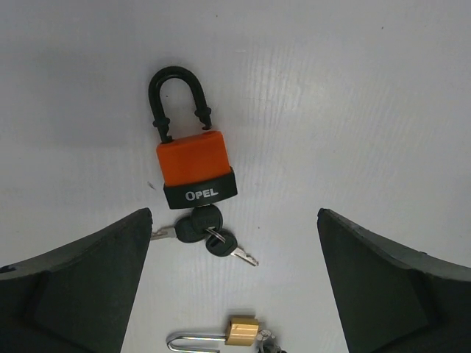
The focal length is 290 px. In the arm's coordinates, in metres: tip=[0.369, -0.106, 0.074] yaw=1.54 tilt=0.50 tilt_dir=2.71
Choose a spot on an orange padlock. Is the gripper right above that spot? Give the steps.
Orange padlock: at (195, 165)
Where the gripper would land: (223, 187)
Gap right in the picture: about -0.015 m
Gap up in the picture: about 0.015 m
Picture right, in the arm's axes = (cos(yaw), sin(yaw)) = (cos(1.54), sin(1.54)) = (0.031, 1.000)
Picture up, in the arm's axes = (-sin(yaw), cos(yaw)) = (-1.000, 0.031)
Move = gap right * picture right + gap up * picture up = -0.015 * (0.031, 1.000) + 0.015 * (-1.000, 0.031) = (-0.015, -0.015) m
New position = tip + move = (0.369, -0.106) + (-0.015, -0.015) = (0.354, -0.121) m
Distance to move = sqrt((-0.015)^2 + (-0.015)^2) = 0.021 m
Lined up (within 0.02 m)? 0.021 >= 0.02, so no
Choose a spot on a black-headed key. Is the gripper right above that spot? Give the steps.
Black-headed key: at (200, 225)
Where the gripper would land: (223, 187)
Gap right in the picture: about -0.015 m
Gap up in the picture: about -0.032 m
Picture right, in the arm's axes = (cos(yaw), sin(yaw)) = (cos(1.54), sin(1.54)) = (0.031, 1.000)
Picture up, in the arm's axes = (-sin(yaw), cos(yaw)) = (-1.000, 0.031)
Move = gap right * picture right + gap up * picture up = -0.015 * (0.031, 1.000) + (-0.032) * (-1.000, 0.031) = (0.032, -0.016) m
New position = tip + move = (0.369, -0.106) + (0.032, -0.016) = (0.401, -0.122) m
Distance to move = sqrt(0.032^2 + (-0.016)^2) = 0.036 m
Lined up (within 0.02 m)? 0.036 >= 0.02, so no
